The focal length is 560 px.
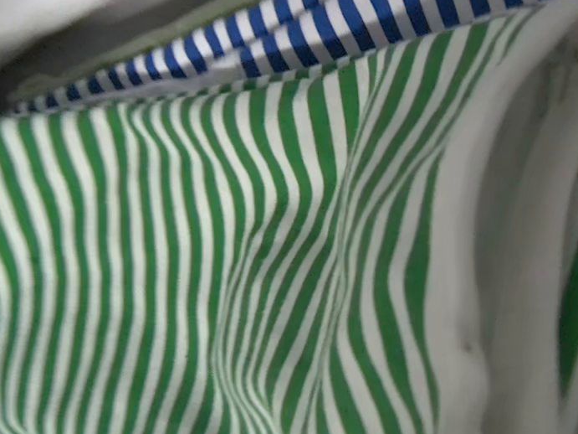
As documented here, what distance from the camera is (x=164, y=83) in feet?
0.70

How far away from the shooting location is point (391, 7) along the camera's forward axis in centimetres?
17.9

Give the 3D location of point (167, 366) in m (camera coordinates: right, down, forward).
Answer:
(-0.037, 0.046, 0.204)

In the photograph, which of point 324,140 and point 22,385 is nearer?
point 324,140

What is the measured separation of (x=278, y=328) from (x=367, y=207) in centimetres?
5.0

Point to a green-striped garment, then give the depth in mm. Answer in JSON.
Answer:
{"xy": [177, 288], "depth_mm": 200}

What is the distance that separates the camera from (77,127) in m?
0.20

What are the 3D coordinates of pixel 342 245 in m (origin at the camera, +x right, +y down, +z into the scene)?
(0.015, 0.007, 0.147)

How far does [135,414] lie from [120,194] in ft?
0.23

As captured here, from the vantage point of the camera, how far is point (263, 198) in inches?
7.04

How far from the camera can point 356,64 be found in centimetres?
15.9

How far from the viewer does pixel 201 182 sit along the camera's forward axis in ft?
0.61

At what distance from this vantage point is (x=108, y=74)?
0.755ft

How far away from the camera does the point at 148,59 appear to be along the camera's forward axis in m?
0.22

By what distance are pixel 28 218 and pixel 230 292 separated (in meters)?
0.07

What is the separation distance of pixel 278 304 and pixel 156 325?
0.172 feet
